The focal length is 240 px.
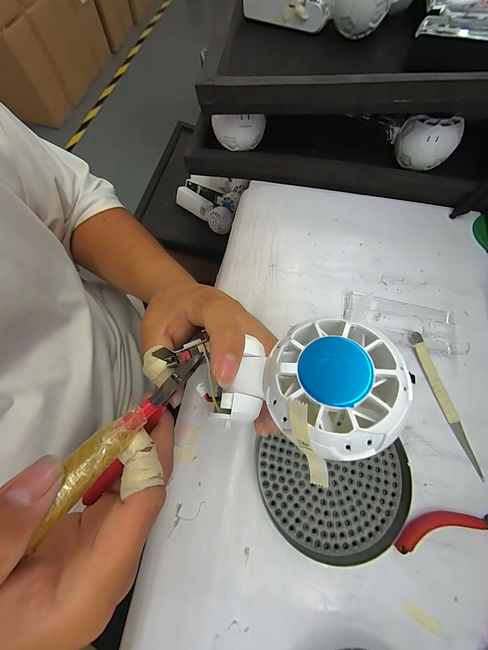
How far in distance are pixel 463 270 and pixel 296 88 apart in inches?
10.16

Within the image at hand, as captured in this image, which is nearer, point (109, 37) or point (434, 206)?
point (434, 206)

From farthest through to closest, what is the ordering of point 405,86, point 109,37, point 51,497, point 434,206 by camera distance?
point 109,37, point 434,206, point 405,86, point 51,497

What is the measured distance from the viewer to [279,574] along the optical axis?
0.591 feet

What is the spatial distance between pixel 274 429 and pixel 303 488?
8.7 centimetres

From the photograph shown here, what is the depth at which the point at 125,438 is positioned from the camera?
12.1cm

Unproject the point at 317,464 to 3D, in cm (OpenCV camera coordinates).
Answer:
(3.4, 6.4, 11.3)

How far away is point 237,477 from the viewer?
0.200m

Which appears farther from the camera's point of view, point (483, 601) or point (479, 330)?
point (479, 330)

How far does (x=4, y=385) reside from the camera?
199 mm

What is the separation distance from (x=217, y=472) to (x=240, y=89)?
0.341m

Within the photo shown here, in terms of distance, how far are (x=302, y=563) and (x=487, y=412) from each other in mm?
205

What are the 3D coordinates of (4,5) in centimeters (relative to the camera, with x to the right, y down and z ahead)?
(-103.2, -138.0, 102.8)

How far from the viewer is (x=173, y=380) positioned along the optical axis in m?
0.144

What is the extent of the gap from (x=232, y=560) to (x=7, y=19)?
2.045 metres

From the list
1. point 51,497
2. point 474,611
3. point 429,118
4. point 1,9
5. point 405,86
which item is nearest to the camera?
point 51,497

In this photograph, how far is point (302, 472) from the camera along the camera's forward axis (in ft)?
0.630

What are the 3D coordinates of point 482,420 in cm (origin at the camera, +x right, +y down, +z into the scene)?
(21.3, 8.5, 21.9)

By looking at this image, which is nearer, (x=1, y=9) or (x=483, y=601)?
(x=483, y=601)

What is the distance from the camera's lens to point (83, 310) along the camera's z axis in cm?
26.2

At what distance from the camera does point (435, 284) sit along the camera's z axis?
0.261m

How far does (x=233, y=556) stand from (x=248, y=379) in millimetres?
157

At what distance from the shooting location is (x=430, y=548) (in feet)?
0.614
